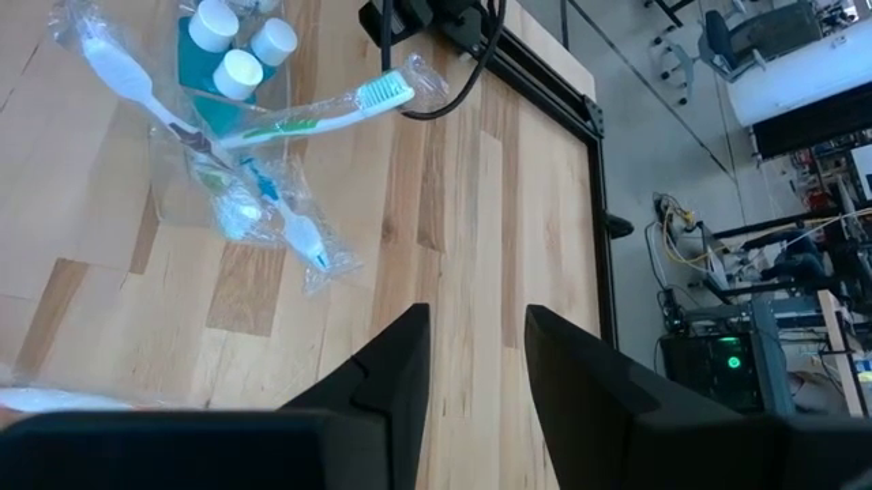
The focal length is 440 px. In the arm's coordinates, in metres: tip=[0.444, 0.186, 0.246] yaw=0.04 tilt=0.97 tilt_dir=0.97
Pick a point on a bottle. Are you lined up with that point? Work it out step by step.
Bottle: pixel (270, 46)
Going straight down, the gripper lands at: (196, 376)
Gap right in the image ≈ -0.017 m (measured parallel to the ground, though from here the point appears right of the landing spot)
Gap up in the image ≈ 0.192 m
Image right, in the arm's axes = (cos(yaw), sin(yaw)) = (cos(0.04), sin(0.04)) = (0.999, 0.040)
Image up, in the arm's axes = (-sin(yaw), cos(yaw)) = (-0.040, 0.999)
Move = gap right · image right + gap up · image up = -0.017 · (0.999, 0.040) + 0.192 · (-0.040, 0.999) = (-0.025, 0.191) m
New position = tip + move = (0.444, 0.186) + (-0.025, 0.191) = (0.419, 0.377) m
Length of the move = √((-0.025)² + 0.191²) = 0.193 m
Lined up (within 0.02 m)? 0.193 ≥ 0.02, so no
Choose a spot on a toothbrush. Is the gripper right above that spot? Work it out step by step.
Toothbrush: pixel (386, 93)
Going straight down, the gripper lands at: (196, 376)
Gap right in the image ≈ 0.017 m
Gap up in the image ≈ 0.122 m
Image right, in the arm's axes = (cos(yaw), sin(yaw)) = (cos(0.04), sin(0.04)) = (0.999, 0.040)
Image up, in the arm's axes = (-sin(yaw), cos(yaw)) = (-0.040, 0.999)
Move = gap right · image right + gap up · image up = 0.017 · (0.999, 0.040) + 0.122 · (-0.040, 0.999) = (0.012, 0.123) m
New position = tip + move = (0.444, 0.186) + (0.012, 0.123) = (0.456, 0.309) m
Length of the move = √(0.012² + 0.123²) = 0.124 m
Lined up (within 0.02 m)? 0.124 ≥ 0.02, so no
